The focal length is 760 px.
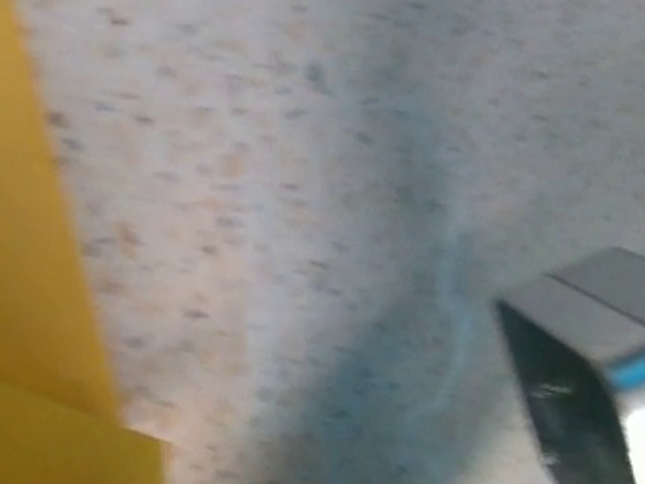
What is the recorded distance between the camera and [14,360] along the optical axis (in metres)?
0.09

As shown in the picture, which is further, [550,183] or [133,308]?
[550,183]

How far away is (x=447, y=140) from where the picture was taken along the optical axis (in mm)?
185

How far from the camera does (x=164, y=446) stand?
115 millimetres

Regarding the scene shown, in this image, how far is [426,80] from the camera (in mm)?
173

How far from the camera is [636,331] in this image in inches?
4.32

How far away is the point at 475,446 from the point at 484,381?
1.9 centimetres

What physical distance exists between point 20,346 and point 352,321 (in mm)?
81

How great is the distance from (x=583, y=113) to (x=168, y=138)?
0.625 feet

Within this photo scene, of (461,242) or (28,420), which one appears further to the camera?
(461,242)

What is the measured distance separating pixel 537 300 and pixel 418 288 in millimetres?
55

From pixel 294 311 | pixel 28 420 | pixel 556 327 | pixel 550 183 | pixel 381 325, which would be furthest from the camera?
pixel 550 183

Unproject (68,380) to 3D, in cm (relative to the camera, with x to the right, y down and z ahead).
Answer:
(-3.4, 1.9, 9.8)

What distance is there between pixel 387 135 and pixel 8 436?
0.332ft

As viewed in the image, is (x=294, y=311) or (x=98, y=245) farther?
(x=294, y=311)

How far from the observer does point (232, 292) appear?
126mm

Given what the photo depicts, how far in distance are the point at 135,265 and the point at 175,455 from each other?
0.03m

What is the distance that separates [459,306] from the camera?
20.2cm

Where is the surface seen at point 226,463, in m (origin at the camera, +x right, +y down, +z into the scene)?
(-0.017, 0.039, 0.129)

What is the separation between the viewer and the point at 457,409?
21.0cm

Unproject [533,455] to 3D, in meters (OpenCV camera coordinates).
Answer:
(0.073, 0.075, 0.271)

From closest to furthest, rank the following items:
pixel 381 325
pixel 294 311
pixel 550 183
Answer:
1. pixel 294 311
2. pixel 381 325
3. pixel 550 183

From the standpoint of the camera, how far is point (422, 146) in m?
0.17
